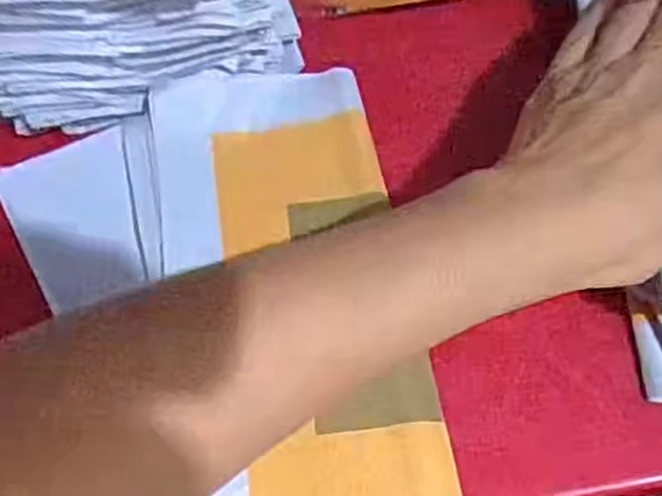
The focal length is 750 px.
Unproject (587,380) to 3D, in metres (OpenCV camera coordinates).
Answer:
(0.109, 0.057, 0.313)

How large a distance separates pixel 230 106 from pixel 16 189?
10.2 centimetres

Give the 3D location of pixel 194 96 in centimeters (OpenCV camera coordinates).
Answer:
(-6.3, -7.0, 35.6)

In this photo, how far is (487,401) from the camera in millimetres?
310

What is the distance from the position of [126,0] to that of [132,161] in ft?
0.243

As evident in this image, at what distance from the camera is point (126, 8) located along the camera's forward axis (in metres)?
0.314

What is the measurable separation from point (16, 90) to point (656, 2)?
0.279 metres

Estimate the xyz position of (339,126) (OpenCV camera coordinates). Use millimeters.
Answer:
(4, -56, 356)

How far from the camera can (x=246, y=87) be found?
358 mm

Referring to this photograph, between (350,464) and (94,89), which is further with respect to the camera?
(94,89)

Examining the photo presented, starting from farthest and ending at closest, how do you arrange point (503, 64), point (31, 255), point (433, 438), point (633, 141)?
point (503, 64), point (31, 255), point (433, 438), point (633, 141)

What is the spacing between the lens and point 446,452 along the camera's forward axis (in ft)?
0.963

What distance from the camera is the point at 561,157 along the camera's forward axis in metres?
0.260

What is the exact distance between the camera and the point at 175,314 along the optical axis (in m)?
0.222

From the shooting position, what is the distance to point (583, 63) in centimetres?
30.5

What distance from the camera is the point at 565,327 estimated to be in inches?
12.53

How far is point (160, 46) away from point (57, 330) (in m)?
0.172

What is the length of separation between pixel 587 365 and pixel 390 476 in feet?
0.325

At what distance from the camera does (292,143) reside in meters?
0.350

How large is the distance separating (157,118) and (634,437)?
0.254m

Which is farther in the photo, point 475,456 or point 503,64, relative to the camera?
point 503,64

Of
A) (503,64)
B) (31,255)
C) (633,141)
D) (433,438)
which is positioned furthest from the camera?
(503,64)

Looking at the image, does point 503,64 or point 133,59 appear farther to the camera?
point 503,64
